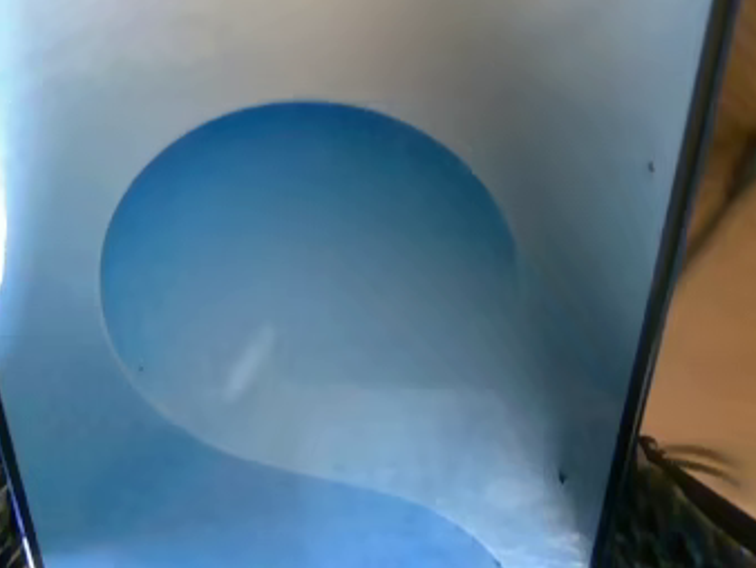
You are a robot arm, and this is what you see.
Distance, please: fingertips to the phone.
5.7 cm
